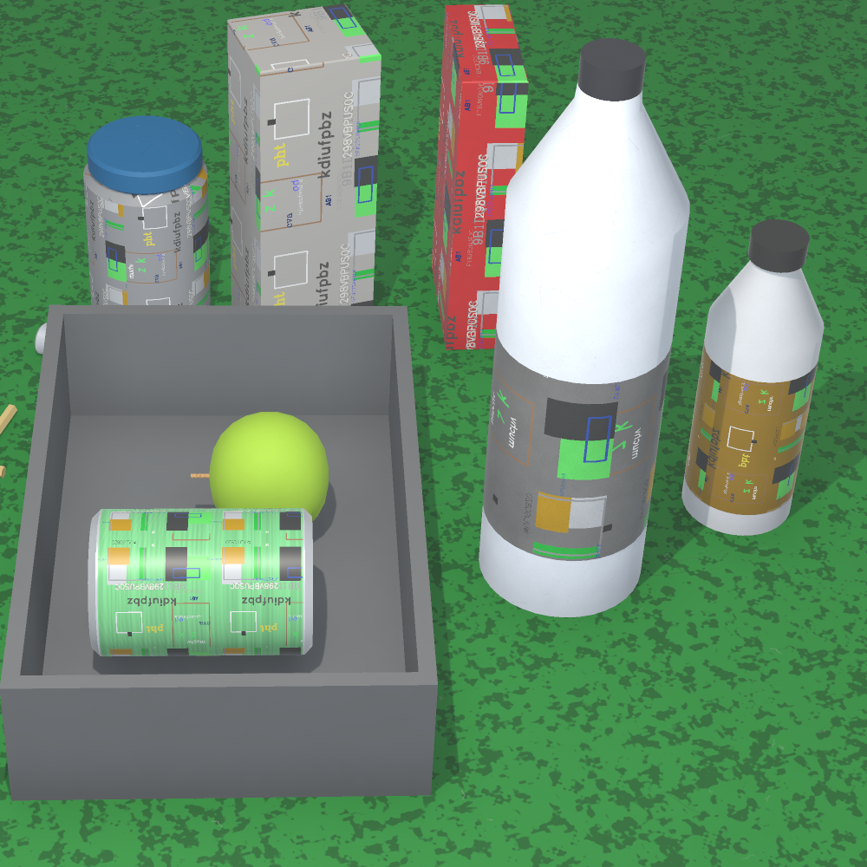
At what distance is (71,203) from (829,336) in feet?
1.628

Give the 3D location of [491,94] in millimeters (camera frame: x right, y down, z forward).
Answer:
(32, -189, 1264)

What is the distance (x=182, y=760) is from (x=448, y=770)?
0.132 meters

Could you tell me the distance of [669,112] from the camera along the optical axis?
5.268 feet

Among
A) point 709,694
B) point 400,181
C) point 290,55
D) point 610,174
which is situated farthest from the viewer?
point 400,181

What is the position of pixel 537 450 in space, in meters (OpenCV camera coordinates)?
(0.052, 0.008, 1.130)

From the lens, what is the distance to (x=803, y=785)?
3.635ft

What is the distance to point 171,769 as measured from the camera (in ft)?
3.514

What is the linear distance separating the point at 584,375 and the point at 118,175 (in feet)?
1.078

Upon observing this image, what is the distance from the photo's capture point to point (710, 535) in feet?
4.104

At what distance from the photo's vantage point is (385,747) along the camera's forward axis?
1070mm

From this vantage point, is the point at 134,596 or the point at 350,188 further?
the point at 350,188

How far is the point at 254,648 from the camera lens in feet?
3.702

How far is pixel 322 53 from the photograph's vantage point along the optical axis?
4.097ft

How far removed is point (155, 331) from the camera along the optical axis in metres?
1.270

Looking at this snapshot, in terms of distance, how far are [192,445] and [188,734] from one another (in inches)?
10.53

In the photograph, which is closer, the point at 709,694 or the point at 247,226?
the point at 709,694
